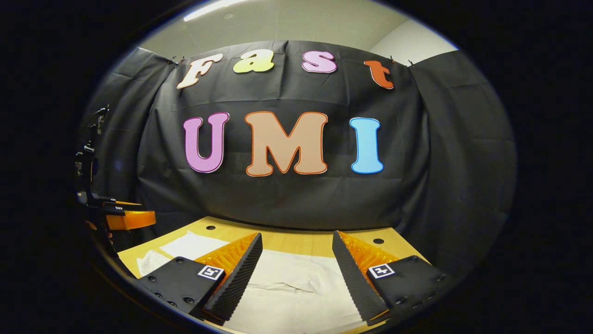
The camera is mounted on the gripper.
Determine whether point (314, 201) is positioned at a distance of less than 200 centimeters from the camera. Yes.
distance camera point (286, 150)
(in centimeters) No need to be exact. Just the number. 57
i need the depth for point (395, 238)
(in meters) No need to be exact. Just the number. 0.52
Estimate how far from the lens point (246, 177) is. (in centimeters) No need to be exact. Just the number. 59
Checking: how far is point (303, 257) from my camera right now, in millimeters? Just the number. 441
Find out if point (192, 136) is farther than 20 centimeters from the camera Yes.
